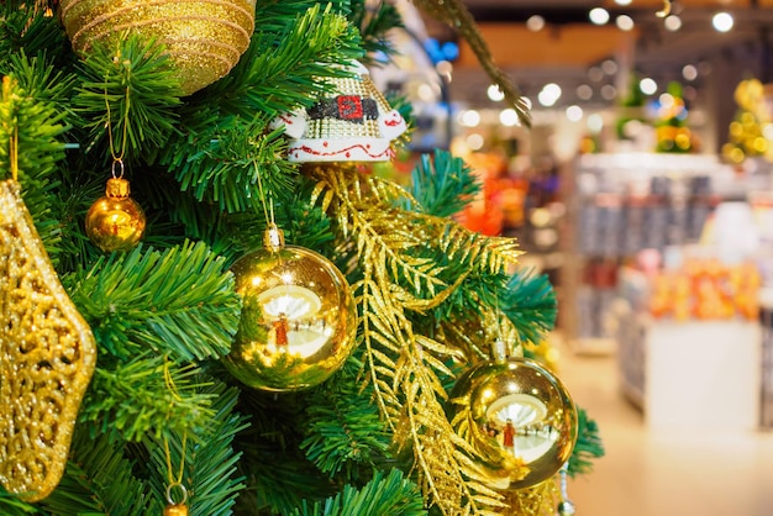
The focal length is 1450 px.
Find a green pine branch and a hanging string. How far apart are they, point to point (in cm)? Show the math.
Green pine branch: pixel (159, 303), depth ≈ 81.5 cm
Hanging string: pixel (167, 451), depth ≈ 83.5 cm
Offset in the image plane ≈ 8.6 cm
Depth offset = 83.5 - 81.5 = 2.0 cm
Total distance = √(offset in the image plane² + depth offset²) = √(8.6² + 2.0²) = 8.8 cm
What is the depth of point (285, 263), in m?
0.903
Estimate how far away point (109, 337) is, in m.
0.799
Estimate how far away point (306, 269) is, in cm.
90.6
